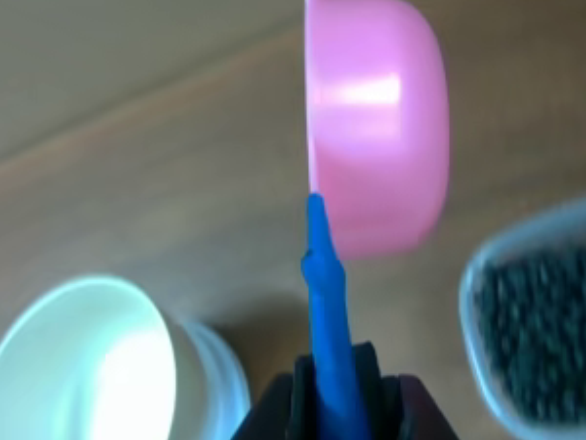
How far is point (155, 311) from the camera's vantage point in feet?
1.329

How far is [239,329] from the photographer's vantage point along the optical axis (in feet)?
1.628

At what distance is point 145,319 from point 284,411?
391 mm

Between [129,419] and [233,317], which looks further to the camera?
[233,317]

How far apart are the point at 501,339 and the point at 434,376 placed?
0.301 feet

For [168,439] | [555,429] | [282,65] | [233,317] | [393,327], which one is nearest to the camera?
[555,429]

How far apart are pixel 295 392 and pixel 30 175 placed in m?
0.671

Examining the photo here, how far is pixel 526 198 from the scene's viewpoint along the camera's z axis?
1.379 feet

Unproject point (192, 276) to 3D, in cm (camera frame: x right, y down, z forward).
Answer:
(-8.1, 4.6, 53.7)

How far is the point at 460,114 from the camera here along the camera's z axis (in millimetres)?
467

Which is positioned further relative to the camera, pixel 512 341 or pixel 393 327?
pixel 393 327

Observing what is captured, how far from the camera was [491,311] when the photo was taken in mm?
336

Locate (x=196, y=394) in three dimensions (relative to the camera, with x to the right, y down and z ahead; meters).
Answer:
(-0.059, 0.107, 0.409)

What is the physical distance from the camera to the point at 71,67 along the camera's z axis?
0.615 meters

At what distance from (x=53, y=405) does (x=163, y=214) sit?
0.585 feet

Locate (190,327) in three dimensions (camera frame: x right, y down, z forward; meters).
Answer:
(-0.074, 0.079, 0.486)

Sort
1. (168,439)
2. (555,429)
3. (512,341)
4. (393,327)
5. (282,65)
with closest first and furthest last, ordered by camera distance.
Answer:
(555,429)
(512,341)
(168,439)
(393,327)
(282,65)

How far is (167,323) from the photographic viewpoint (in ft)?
1.320

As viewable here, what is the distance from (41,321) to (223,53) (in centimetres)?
29.8

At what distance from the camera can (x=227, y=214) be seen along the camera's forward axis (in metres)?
0.542

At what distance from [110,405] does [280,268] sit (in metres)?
0.155

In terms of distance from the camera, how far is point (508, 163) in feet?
1.429

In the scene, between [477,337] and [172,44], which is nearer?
[477,337]
